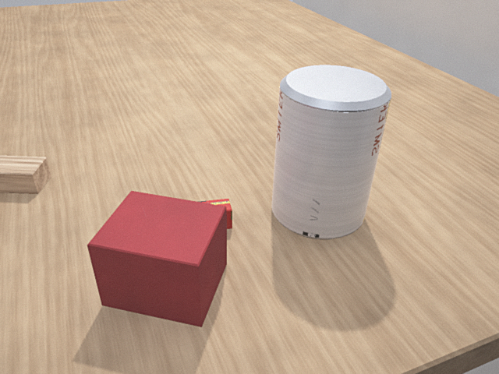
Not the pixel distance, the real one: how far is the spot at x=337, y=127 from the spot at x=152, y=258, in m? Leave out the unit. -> 0.135
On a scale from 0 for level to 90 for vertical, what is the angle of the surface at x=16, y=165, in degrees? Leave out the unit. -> 0
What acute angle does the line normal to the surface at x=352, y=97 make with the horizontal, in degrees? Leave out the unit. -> 90
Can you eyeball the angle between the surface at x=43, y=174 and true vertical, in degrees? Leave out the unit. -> 0
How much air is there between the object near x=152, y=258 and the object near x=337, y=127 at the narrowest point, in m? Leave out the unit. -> 0.056
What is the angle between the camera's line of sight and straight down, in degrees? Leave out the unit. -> 56
